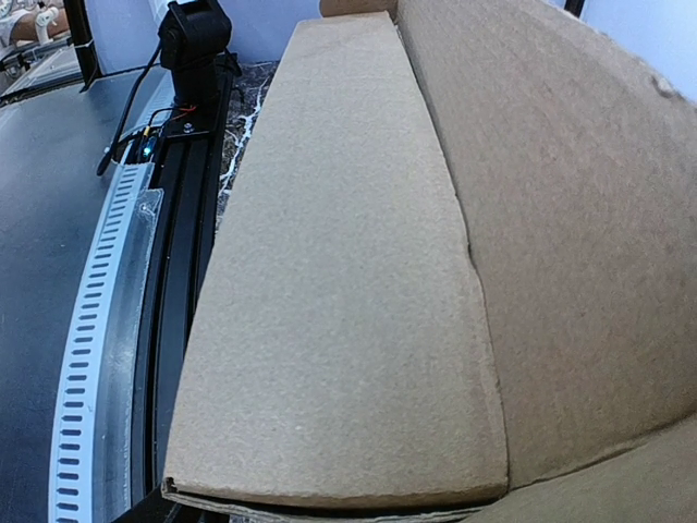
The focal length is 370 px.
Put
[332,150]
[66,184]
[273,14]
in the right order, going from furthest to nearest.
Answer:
[273,14] > [66,184] > [332,150]

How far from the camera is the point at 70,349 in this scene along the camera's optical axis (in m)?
0.240

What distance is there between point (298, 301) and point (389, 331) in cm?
1.9

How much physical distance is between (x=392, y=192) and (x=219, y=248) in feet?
0.147

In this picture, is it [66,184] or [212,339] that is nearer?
[212,339]

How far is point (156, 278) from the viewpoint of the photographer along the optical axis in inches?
11.44

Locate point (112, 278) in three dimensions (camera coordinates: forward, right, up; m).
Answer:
(0.286, -0.198, -0.014)

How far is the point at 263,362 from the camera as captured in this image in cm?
6.6

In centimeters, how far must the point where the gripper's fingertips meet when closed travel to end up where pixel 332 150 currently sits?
8.5

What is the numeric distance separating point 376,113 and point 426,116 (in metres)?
0.017

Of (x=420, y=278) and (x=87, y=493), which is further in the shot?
(x=87, y=493)

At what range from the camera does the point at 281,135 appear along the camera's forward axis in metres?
0.113

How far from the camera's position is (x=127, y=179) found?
0.369 m

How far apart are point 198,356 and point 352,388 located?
0.030m

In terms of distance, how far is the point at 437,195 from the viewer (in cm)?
9.2

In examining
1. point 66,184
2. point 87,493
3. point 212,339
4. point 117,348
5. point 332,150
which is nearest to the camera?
point 212,339

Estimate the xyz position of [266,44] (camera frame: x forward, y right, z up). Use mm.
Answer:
(608, -135, 408)

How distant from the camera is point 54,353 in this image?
0.774ft

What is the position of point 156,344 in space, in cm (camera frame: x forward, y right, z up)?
(25.6, -13.9, -6.3)

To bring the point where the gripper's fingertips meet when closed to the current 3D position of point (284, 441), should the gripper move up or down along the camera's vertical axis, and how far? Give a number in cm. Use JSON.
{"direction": "up", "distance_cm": 2.2}

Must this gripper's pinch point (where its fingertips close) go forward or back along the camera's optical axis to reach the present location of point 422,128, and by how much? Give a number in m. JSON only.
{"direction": "forward", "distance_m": 0.019}

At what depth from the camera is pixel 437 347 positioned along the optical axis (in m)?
0.067

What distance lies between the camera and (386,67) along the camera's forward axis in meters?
0.145

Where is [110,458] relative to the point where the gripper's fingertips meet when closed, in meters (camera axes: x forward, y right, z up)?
(0.101, -0.154, -0.080)

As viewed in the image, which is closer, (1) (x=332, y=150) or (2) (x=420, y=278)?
(2) (x=420, y=278)

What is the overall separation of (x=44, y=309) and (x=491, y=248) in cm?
35.0

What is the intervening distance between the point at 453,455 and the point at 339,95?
0.398 feet
